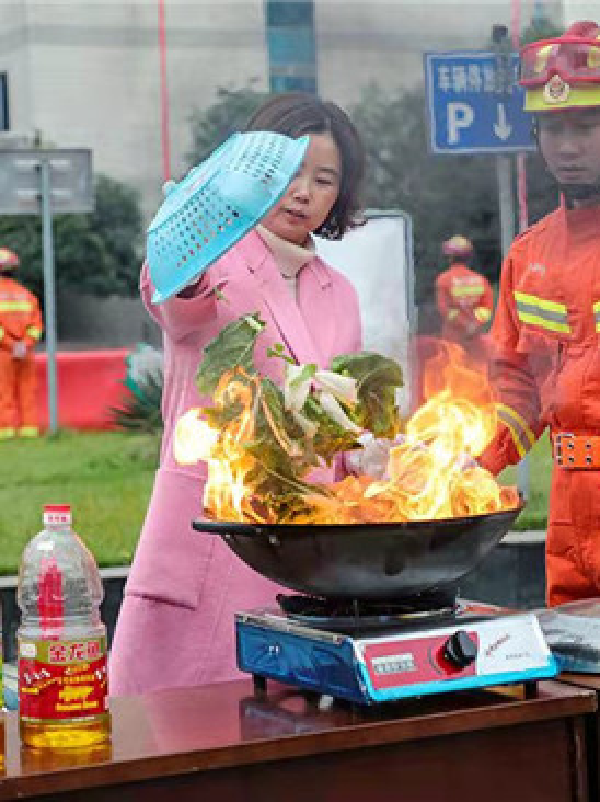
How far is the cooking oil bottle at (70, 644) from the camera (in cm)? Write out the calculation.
Endpoints: (54, 505), (63, 752)
True size ≈ 33.6 cm
Size in pixels = √((63 - 54)² + (752 - 505)²) = 247 px
Focal length ≈ 1740 px
Distance from the camera = focal length × true size / size in pixels = 1740 × 33.6 / 247 = 236.7 cm
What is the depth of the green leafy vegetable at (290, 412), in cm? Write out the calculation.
Endpoints: (175, 429), (398, 429)
True size ≈ 32.5 cm
Size in pixels = 398 - 175 = 223 px
Distance from the camera = focal length × true size / size in pixels = 1740 × 32.5 / 223 = 253.6 cm
